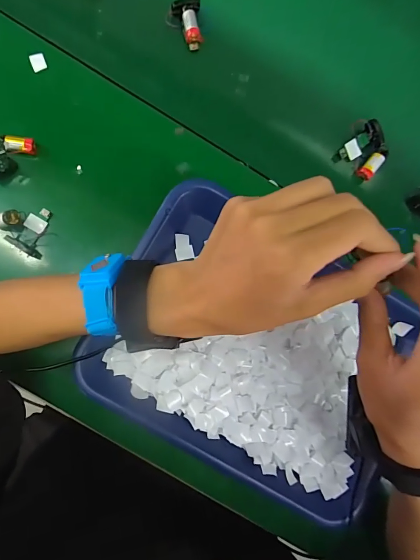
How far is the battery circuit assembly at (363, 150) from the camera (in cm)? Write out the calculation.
Edges: (375, 118), (334, 162)
Real size ≈ 7.0 cm
Size in the image = √((375 − 334)² + (162 − 118)²) = 60 px
Focal length ≈ 340 px
Depth = focal length × real size / size in the image = 340 × 7.0 / 60 = 39.7 cm
